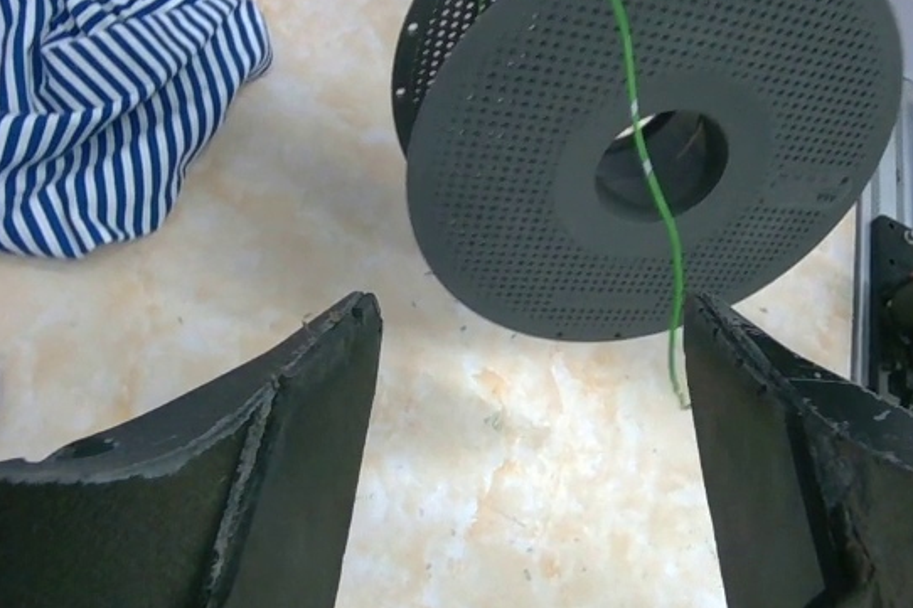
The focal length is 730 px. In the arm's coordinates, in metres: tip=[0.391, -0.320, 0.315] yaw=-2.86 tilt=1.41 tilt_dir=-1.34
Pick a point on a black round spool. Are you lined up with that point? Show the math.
Black round spool: at (758, 10)
Spot straight below the gripper: (364, 521)
Offset right in the image ≈ 0.084 m
Offset up in the image ≈ 0.125 m
Image right, in the arm's axes = (cos(yaw), sin(yaw)) = (cos(-2.86), sin(-2.86)) = (-0.961, -0.278)
Image up, in the arm's axes = (-sin(yaw), cos(yaw)) = (0.278, -0.961)
Move = offset right · image right + offset up · image up = 0.084 · (-0.961, -0.278) + 0.125 · (0.278, -0.961) = (-0.046, -0.143) m
Target = tip + move = (0.391, -0.320) + (-0.046, -0.143) = (0.345, -0.463) m
Distance to move = √((-0.046)² + (-0.143)²) = 0.150 m
Lined up (within 0.02 m)? 0.150 ≥ 0.02, so no
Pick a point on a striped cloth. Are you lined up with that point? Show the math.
Striped cloth: at (44, 53)
Spot straight below the gripper: (364, 521)
Offset right in the image ≈ -0.208 m
Offset up in the image ≈ 0.220 m
Image right, in the arm's axes = (cos(yaw), sin(yaw)) = (cos(-2.86), sin(-2.86)) = (-0.961, -0.278)
Image up, in the arm's axes = (-sin(yaw), cos(yaw)) = (0.278, -0.961)
Move = offset right · image right + offset up · image up = -0.208 · (-0.961, -0.278) + 0.220 · (0.278, -0.961) = (0.261, -0.154) m
Target = tip + move = (0.391, -0.320) + (0.261, -0.154) = (0.652, -0.474) m
Distance to move = √(0.261² + (-0.154)²) = 0.303 m
Lined up (within 0.02 m)? 0.303 ≥ 0.02, so no
